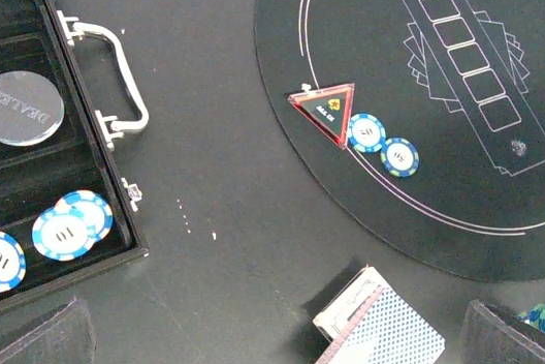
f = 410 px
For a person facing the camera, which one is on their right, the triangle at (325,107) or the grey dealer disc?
the grey dealer disc
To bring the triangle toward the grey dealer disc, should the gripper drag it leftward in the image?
yes
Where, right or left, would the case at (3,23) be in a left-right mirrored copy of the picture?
right
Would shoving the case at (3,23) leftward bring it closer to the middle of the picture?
no
